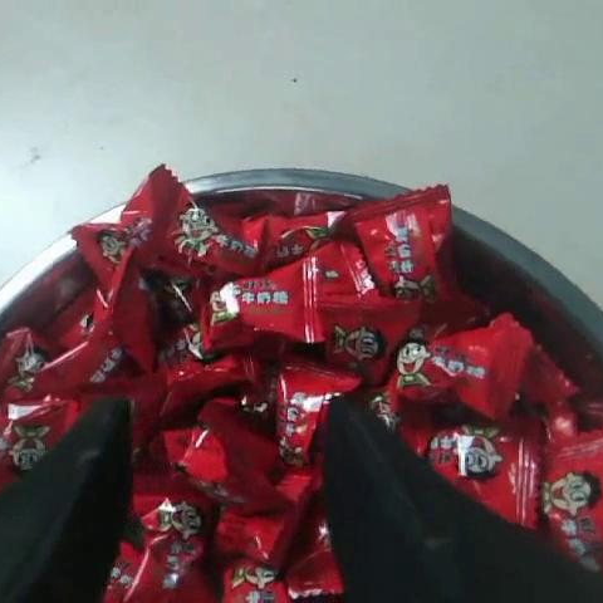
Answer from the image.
How far forward must the end effector still travel before its fingertips draw even with the bowl at 500,270?

70 mm

In the wrist camera, up or down from the end effector centerline, how far is the bowl at 500,270?

up 9 mm

What's the left-right separation from the fingertips to the bowl at 500,270?

right 81 mm

